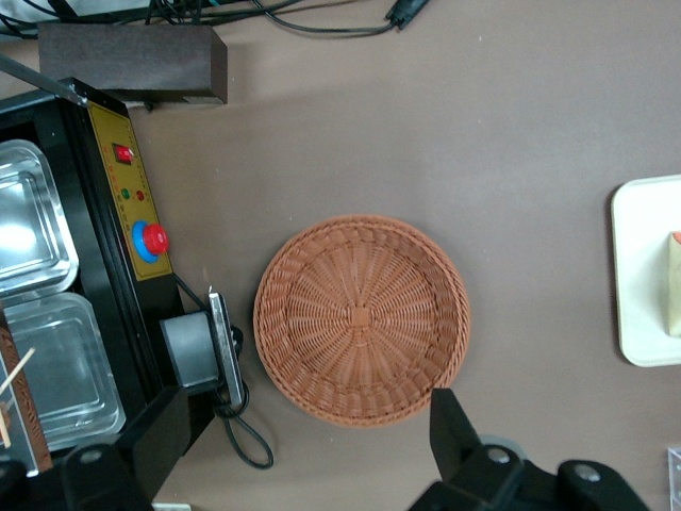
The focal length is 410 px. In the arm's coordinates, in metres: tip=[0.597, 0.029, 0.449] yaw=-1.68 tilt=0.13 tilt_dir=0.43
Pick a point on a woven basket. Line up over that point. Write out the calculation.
Woven basket: pixel (363, 316)
Where the gripper would land: (353, 281)
Offset right in the image ≈ 0.014 m
Offset up in the image ≈ -0.051 m
Image right, in the arm's axes = (cos(yaw), sin(yaw)) = (cos(-1.68), sin(-1.68)) = (-0.109, -0.994)
Image up, in the arm's axes = (-sin(yaw), cos(yaw)) = (0.994, -0.109)
Move = offset right · image right + offset up · image up = 0.014 · (-0.109, -0.994) + (-0.051) · (0.994, -0.109) = (-0.052, -0.008) m
Target = tip + move = (0.597, 0.029) + (-0.052, -0.008) = (0.545, 0.021) m
Length of the move = √((-0.052)² + (-0.008)²) = 0.053 m
Lined up to begin with (within 0.02 m)? 0.053 ≥ 0.02, so no
